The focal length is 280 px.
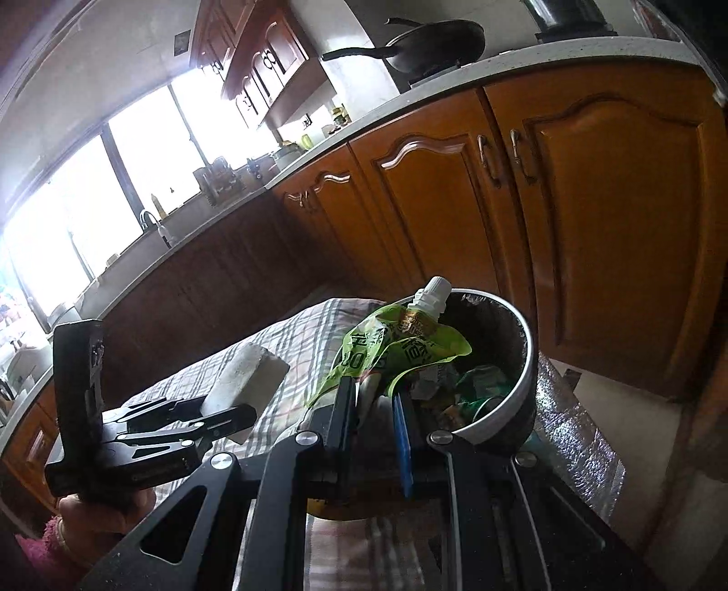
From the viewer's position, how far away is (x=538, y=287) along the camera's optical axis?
56.9 cm

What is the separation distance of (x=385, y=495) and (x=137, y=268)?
219.1 cm

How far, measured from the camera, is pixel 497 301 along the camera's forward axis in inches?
10.93

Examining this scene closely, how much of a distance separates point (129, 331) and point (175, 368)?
0.370 metres

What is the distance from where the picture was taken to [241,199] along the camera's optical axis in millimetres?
1375

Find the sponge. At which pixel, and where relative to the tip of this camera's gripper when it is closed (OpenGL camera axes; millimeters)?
[245, 377], offset (-96, -14, -67)

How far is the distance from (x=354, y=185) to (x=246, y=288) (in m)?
0.986

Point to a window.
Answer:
(91,204)

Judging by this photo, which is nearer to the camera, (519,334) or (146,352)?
(519,334)

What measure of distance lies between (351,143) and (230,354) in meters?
0.651

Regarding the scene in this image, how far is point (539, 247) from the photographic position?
50.3 centimetres

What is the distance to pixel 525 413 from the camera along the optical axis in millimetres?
194

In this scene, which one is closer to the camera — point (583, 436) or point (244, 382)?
point (244, 382)

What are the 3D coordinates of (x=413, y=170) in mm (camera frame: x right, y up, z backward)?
(110, 349, -626)

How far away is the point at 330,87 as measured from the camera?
1287mm

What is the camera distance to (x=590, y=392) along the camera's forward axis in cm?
53.8

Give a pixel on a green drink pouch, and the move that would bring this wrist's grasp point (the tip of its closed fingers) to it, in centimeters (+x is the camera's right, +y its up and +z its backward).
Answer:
(391, 350), offset (0.9, 1.8, -0.7)

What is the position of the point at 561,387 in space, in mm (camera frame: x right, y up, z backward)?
(360, -141, -421)

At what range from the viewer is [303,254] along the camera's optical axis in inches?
65.12

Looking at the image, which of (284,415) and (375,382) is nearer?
(375,382)
